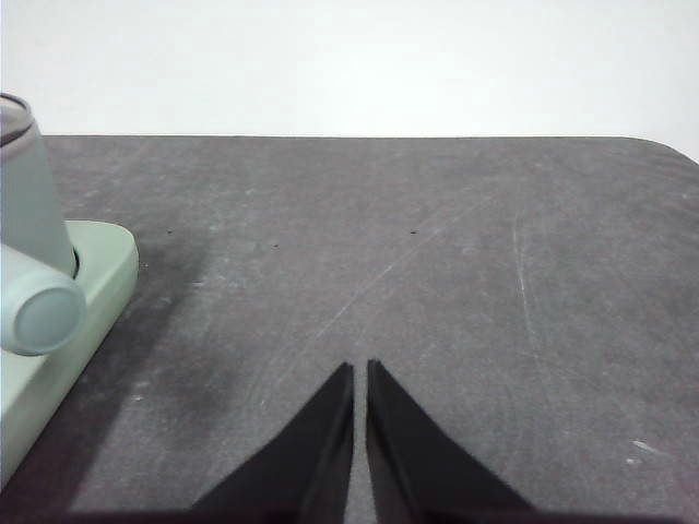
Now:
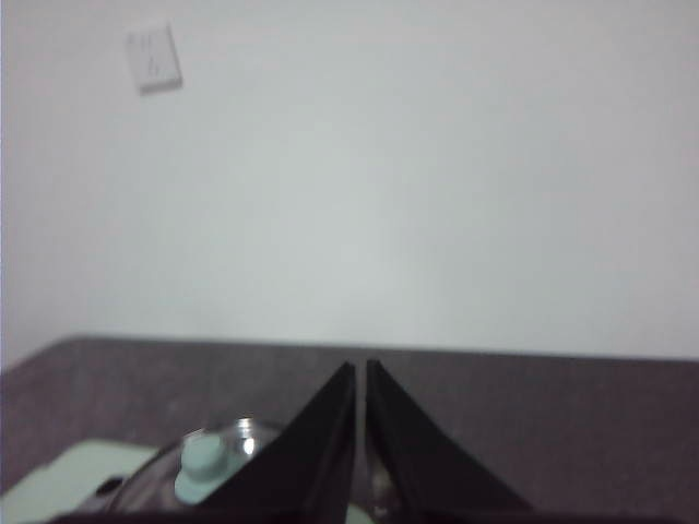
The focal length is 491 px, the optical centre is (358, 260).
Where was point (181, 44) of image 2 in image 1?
out of view
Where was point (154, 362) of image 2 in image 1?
out of view
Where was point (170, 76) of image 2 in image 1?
out of view
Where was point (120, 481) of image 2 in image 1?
out of view
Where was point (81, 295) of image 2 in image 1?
out of view
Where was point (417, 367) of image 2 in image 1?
[208, 146]
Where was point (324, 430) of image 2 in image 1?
on the gripper
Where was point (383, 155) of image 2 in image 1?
out of view
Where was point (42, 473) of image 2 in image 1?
out of view
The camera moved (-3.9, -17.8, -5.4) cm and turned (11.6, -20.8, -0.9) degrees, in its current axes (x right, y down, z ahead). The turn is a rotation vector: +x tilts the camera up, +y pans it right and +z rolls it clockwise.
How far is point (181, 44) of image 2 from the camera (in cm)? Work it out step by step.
Same point in image 1: out of view, so can't triangulate
Estimated depth ≈ 76.1 cm
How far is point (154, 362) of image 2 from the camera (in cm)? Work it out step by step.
Same point in image 1: out of view, so can't triangulate
Estimated depth ≈ 88.4 cm
